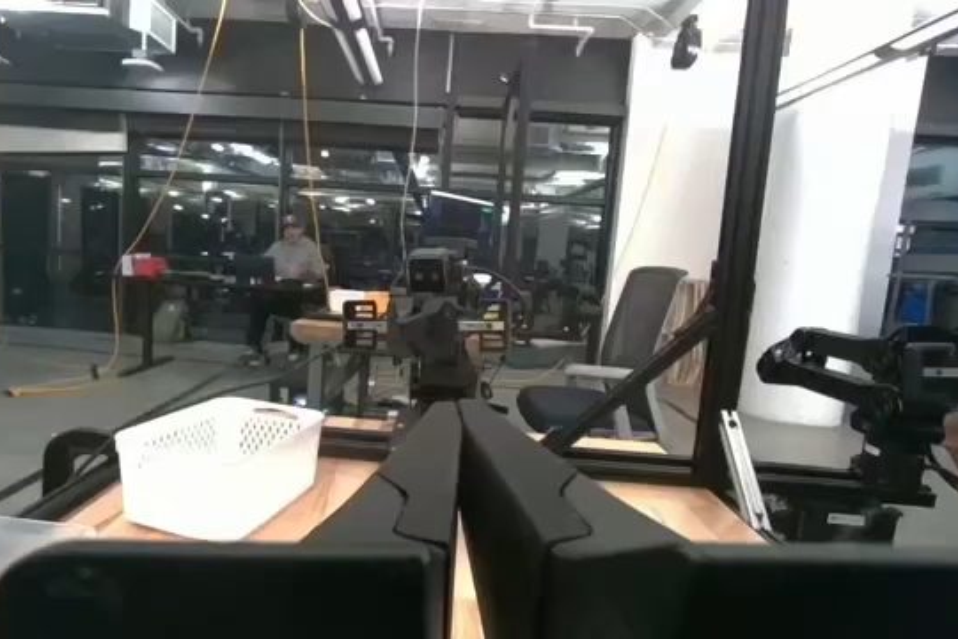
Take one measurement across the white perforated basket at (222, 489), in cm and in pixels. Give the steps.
Real span ≈ 20.0 cm
Opposite edges: (121, 469), (314, 469)
Span in the image = 314 - 121 = 193 px
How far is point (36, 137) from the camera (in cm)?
484.1
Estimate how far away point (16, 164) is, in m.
4.860
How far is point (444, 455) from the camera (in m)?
0.080
